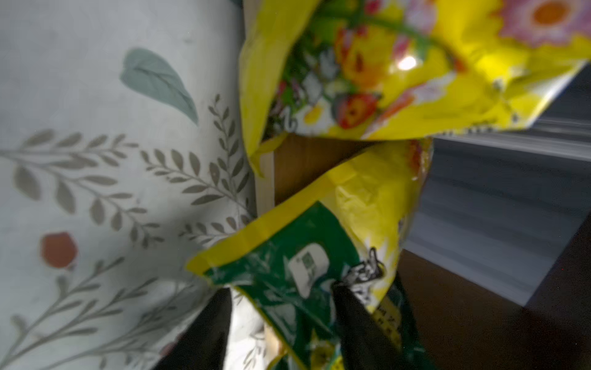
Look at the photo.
Question: Tell me if pixel (217, 154) is nearer to the camera than 0.19 m. Reply YES or NO.
Answer: YES

Question: What's the distance from my viewpoint to pixel (373, 199)?
Answer: 0.084 m

Question: Is the distance from the camera to pixel (459, 174) greater than the distance to pixel (90, 79)? Reply YES or NO.
Answer: YES

Question: Need depth of pixel (172, 183) from the camera.
Answer: 0.069 m

